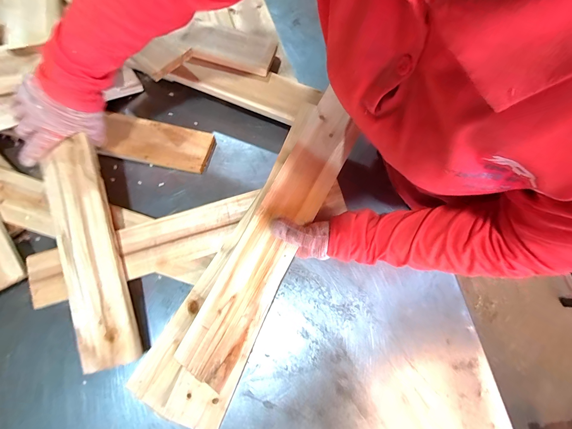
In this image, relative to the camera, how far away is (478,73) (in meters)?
0.15

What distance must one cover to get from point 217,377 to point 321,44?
65.8 centimetres

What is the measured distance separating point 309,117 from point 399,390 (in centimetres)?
44.0

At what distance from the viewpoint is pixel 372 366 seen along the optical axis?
0.41m

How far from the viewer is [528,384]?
1042 millimetres

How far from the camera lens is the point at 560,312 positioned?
44.67 inches

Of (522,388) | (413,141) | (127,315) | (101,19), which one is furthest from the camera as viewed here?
(522,388)

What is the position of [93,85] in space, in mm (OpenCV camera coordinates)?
(-257, -173, 358)

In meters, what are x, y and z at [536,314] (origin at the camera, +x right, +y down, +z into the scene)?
(1.066, 0.426, 1.137)

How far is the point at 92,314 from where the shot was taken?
1.254 feet

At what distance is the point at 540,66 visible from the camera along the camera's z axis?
0.13 metres

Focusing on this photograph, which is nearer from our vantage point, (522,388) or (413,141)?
(413,141)

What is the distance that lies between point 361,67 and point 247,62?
0.33 m

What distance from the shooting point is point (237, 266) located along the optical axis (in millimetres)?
377

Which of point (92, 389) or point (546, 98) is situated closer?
point (546, 98)

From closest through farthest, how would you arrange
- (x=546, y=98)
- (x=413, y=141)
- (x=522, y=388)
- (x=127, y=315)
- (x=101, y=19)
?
(x=546, y=98), (x=413, y=141), (x=101, y=19), (x=127, y=315), (x=522, y=388)

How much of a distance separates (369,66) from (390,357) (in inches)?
16.08

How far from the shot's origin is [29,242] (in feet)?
1.49

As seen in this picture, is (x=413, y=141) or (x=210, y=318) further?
(x=210, y=318)

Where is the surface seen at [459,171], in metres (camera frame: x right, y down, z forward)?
(0.129, -0.032, 0.199)

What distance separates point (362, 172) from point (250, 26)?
1.202ft

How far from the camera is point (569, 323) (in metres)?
1.13

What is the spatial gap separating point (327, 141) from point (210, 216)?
218 mm
